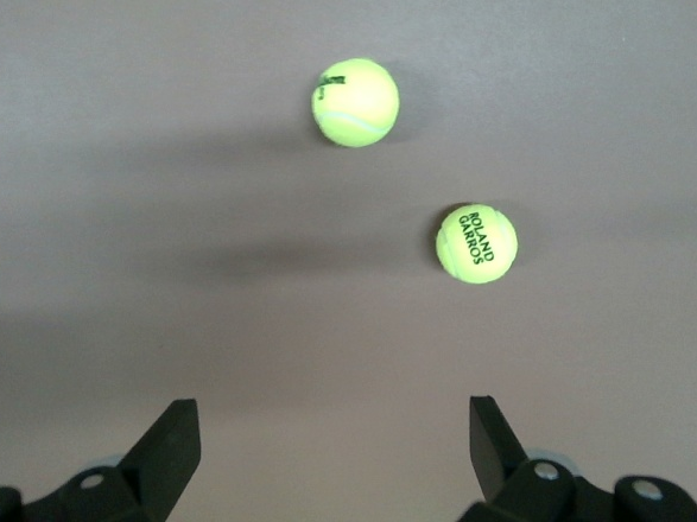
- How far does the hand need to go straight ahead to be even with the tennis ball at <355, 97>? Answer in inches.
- 7.5 in
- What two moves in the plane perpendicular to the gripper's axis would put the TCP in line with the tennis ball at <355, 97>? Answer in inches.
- right: 0.2 in; up: 5.6 in
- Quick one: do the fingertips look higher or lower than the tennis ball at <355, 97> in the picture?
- lower
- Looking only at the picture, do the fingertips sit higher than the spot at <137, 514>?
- yes
